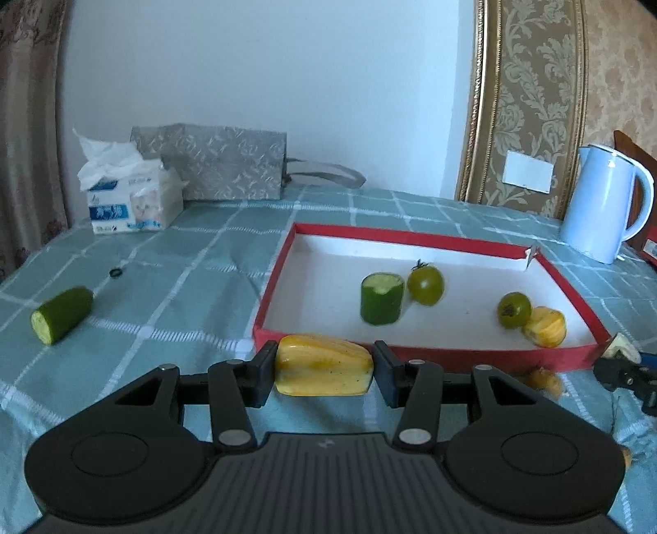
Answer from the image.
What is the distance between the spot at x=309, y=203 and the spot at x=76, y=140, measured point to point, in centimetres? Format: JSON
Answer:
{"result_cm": 88}
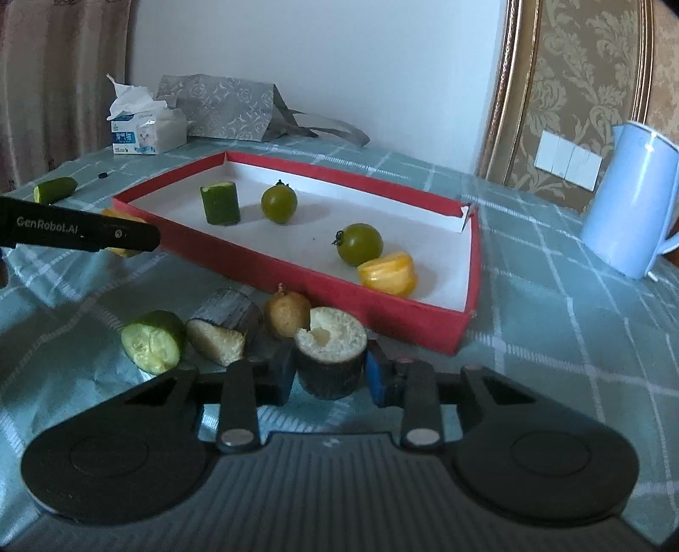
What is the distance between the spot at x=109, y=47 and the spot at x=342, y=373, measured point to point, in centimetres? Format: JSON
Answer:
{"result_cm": 135}
